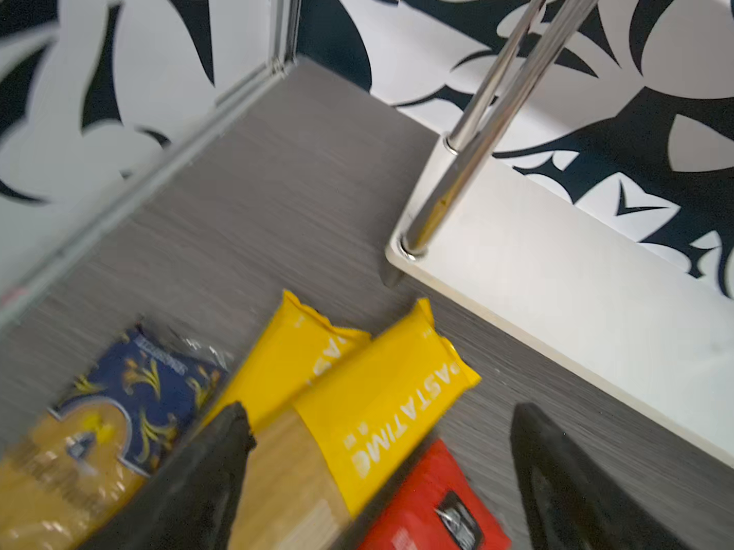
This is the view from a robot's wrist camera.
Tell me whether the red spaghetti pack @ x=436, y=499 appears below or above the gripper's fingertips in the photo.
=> below
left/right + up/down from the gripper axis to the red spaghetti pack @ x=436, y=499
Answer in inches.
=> right 1.8 in, down 7.6 in
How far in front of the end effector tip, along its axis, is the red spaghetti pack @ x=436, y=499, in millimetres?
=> 80 mm
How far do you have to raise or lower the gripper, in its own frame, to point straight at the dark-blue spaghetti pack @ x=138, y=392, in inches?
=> down 4.3 in
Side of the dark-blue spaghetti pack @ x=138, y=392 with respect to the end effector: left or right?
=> left
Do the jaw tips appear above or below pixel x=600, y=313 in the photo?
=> below
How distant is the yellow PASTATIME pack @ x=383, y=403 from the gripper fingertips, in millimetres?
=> 194 mm
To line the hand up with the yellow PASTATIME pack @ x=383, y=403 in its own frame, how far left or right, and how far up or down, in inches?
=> right 0.3 in, down 5.9 in
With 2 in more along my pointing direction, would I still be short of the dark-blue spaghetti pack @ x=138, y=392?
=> yes
